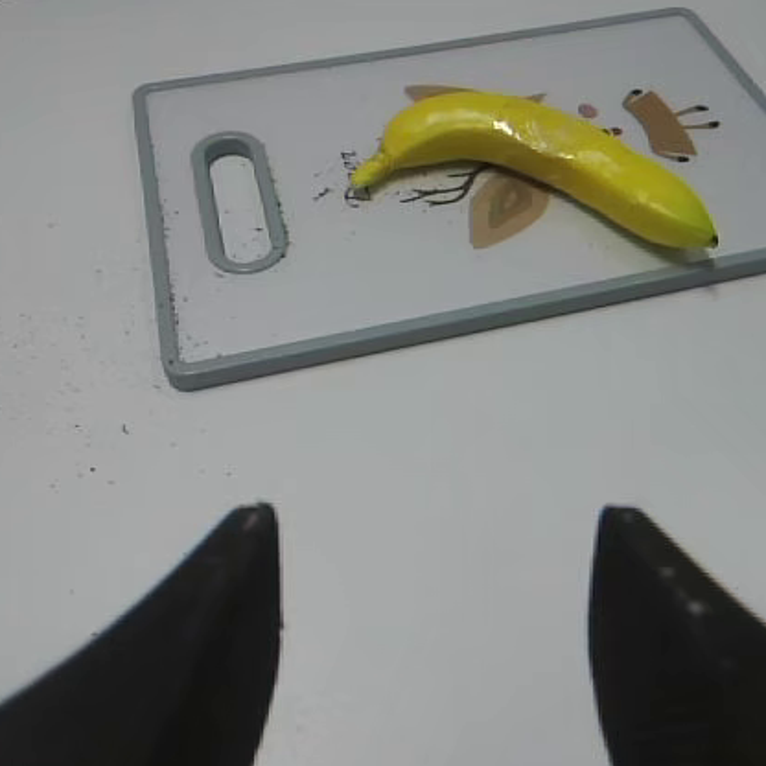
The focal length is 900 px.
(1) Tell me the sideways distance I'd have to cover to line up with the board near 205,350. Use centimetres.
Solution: Left by 10.5 centimetres.
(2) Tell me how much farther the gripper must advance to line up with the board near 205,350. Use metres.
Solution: Around 0.293 metres.
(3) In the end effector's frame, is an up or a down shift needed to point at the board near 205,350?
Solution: Down.
